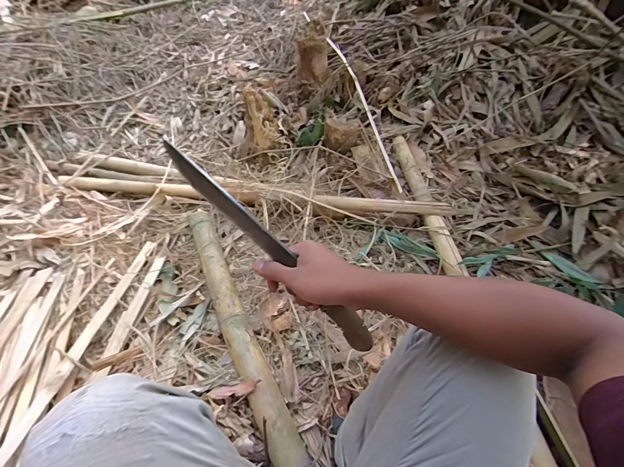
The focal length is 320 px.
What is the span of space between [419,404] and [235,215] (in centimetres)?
31.0

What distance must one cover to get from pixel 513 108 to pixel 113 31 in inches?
80.08

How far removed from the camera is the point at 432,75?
1246 mm

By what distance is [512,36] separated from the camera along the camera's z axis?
3.980 ft

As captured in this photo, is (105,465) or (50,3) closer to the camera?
(105,465)

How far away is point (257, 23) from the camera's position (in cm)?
235.9

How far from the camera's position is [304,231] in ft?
3.046

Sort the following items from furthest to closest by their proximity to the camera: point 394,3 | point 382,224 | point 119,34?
point 119,34
point 394,3
point 382,224

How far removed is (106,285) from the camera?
0.855 meters

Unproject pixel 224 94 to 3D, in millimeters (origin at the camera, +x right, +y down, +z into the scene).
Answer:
(-429, -680, 1586)

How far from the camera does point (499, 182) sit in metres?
0.986

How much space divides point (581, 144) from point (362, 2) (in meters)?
1.342

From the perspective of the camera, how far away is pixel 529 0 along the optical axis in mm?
1375

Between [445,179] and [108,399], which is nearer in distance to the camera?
[108,399]

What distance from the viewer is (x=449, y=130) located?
3.500ft

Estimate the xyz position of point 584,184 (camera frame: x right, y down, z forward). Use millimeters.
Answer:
(793, -144, 946)

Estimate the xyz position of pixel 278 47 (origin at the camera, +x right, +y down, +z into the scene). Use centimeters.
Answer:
(-18.8, -104.4, 182.4)

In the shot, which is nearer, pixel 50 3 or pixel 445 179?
pixel 445 179

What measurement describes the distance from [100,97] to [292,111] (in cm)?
88.9

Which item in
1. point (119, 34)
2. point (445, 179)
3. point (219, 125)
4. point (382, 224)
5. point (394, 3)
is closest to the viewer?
point (382, 224)

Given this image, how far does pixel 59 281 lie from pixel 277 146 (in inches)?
29.96

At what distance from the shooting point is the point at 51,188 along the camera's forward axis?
3.570 ft

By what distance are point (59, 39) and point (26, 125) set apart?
48.1 centimetres
